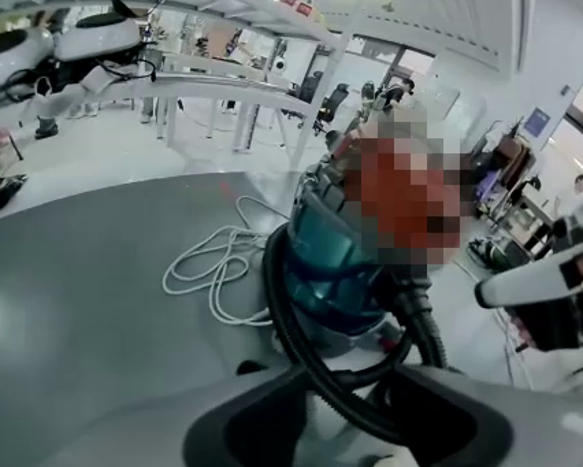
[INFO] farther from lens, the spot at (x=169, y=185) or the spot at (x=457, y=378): The spot at (x=169, y=185)
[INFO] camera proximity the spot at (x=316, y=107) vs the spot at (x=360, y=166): The spot at (x=360, y=166)
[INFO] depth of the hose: 0.221 m
